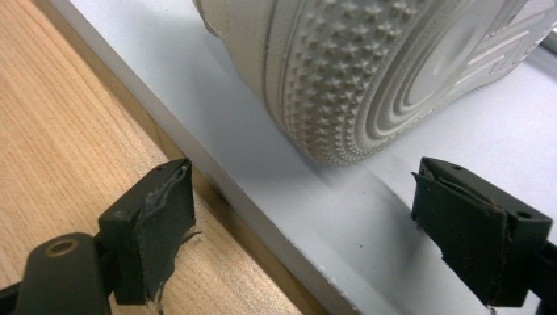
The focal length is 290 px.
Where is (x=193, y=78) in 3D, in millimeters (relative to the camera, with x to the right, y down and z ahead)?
(-33, -32, 114)

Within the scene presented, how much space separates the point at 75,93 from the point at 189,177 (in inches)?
2.91

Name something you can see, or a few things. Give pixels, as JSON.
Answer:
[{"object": "white lace-up sneaker", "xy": [367, 72]}]

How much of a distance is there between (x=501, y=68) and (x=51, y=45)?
0.222 m

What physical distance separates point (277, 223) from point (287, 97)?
1.75 inches

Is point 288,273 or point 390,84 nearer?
point 390,84

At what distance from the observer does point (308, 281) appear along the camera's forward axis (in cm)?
9.5

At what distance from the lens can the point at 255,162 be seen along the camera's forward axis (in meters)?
0.101

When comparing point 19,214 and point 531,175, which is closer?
point 19,214

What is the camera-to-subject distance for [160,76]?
110mm

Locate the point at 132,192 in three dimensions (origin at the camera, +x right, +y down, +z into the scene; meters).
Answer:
(-0.034, 0.008, 0.067)

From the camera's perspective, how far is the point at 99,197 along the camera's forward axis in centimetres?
10.1

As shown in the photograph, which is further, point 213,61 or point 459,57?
point 213,61

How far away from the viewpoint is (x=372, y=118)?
0.070 meters

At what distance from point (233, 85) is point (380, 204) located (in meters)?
0.074

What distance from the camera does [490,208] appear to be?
6.6cm

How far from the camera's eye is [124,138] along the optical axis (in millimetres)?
114

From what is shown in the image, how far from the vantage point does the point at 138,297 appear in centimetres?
6.2
